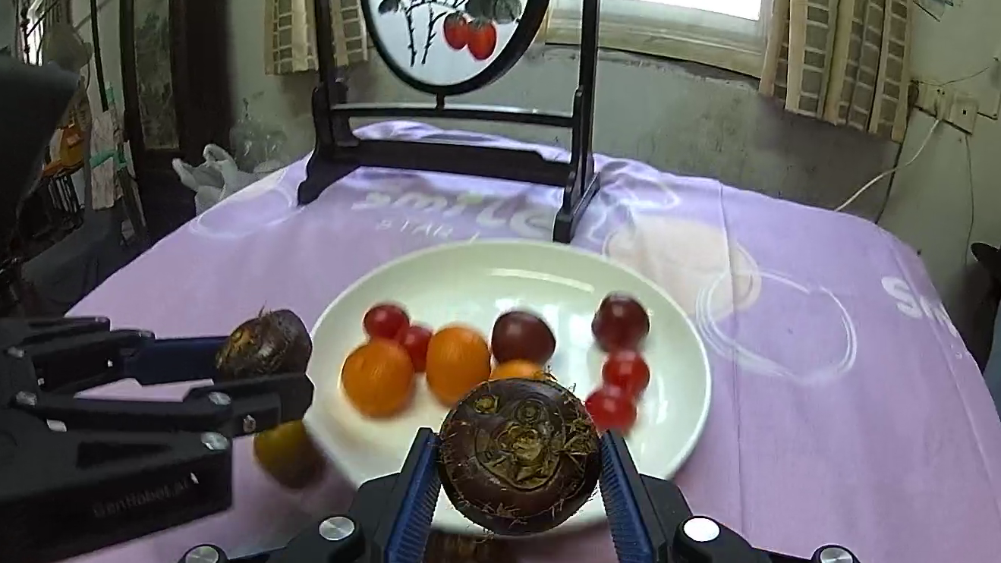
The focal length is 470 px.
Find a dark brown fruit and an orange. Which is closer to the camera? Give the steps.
Dark brown fruit: pixel (520, 461), depth ≈ 10.5 cm
Orange: pixel (376, 372), depth ≈ 25.8 cm
Depths: 10.5 < 25.8
Answer: dark brown fruit
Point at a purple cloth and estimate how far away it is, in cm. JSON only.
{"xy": [853, 427], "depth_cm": 25.8}
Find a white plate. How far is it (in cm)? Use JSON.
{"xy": [470, 283], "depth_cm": 37.1}
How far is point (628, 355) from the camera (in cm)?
28.1
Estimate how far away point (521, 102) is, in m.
1.078
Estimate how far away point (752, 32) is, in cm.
80.9
